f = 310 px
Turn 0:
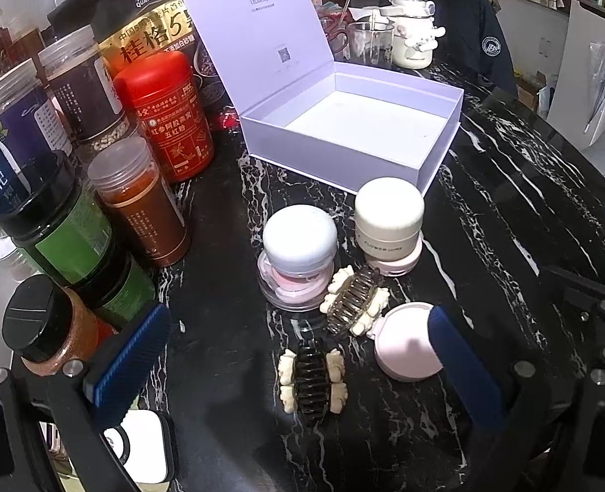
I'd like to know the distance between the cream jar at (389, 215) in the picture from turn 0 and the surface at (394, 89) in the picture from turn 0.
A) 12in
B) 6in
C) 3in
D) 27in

A

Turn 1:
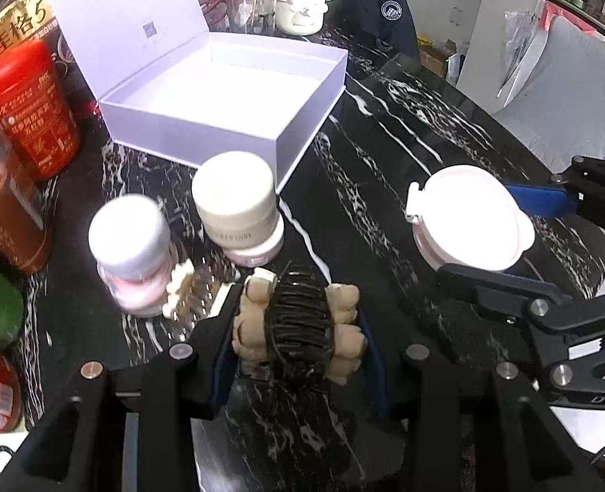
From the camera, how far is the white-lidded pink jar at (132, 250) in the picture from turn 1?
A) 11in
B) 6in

B

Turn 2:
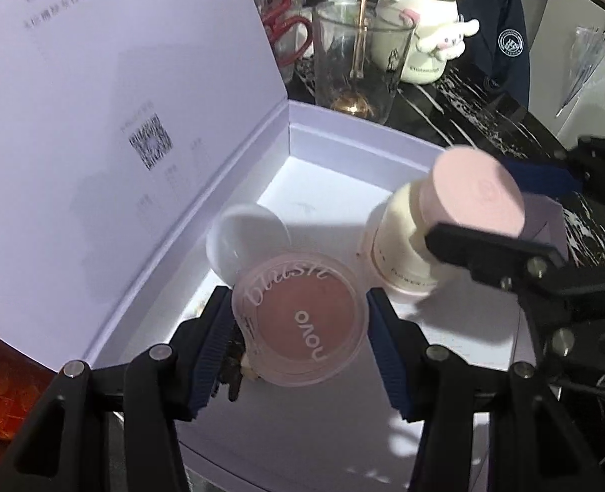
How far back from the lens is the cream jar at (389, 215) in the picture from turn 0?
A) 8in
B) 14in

A

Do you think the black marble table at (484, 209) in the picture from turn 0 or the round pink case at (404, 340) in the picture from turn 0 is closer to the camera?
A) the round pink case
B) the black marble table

A

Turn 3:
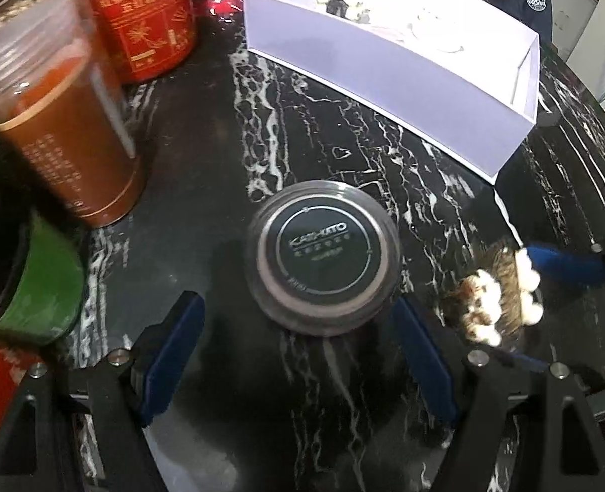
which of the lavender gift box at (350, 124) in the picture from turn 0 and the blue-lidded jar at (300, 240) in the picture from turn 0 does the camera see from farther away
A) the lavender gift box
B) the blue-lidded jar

A

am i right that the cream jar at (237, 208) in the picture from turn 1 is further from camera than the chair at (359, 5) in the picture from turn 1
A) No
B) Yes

A

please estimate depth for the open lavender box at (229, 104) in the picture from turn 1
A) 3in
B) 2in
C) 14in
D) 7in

C

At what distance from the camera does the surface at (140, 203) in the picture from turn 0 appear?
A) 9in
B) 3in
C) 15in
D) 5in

A

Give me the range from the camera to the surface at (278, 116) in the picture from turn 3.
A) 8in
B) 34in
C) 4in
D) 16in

A

